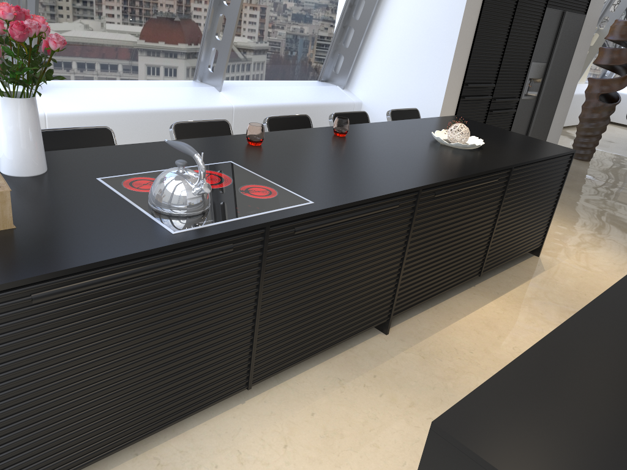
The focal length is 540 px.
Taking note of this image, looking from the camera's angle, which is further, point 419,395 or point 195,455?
point 419,395

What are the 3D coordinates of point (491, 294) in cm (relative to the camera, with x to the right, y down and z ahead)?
(115, 39, 352)

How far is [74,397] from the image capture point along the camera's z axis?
5.46 ft

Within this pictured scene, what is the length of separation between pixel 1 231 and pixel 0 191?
121 mm

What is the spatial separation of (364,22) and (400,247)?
3.54 metres

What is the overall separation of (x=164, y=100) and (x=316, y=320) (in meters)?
2.70

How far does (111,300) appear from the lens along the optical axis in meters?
1.62

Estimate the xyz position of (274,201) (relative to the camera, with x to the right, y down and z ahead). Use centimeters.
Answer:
(-15, -13, 213)

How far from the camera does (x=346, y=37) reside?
577 cm

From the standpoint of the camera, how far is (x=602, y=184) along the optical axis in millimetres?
6497

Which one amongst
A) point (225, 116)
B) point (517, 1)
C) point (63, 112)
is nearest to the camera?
point (63, 112)

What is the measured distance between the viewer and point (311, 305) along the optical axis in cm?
235

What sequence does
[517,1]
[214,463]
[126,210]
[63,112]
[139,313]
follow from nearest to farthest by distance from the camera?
1. [139,313]
2. [126,210]
3. [214,463]
4. [63,112]
5. [517,1]

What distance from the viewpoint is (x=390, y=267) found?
8.84ft

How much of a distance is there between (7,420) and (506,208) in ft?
9.51

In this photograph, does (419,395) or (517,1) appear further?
(517,1)

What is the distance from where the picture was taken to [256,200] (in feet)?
6.94

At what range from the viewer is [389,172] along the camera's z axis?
107 inches

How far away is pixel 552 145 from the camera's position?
3.90 m

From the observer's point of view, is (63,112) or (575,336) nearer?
(575,336)

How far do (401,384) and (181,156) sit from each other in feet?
4.86

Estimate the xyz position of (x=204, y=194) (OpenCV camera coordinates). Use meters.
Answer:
(-0.39, -0.14, 1.94)

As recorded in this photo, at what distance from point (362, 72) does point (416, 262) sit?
11.1 feet
